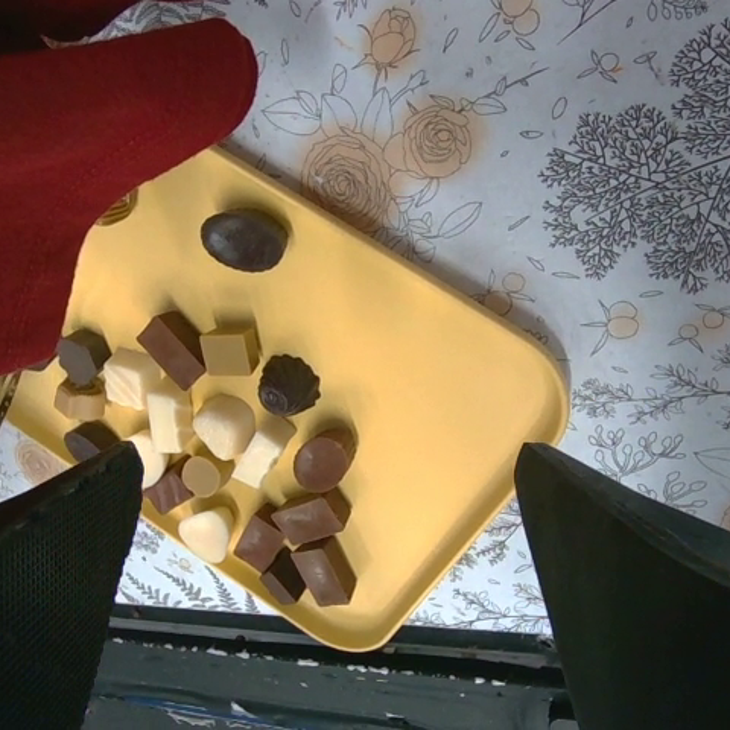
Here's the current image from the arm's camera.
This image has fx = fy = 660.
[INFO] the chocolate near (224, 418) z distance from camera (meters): 0.32
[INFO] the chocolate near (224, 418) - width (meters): 0.03
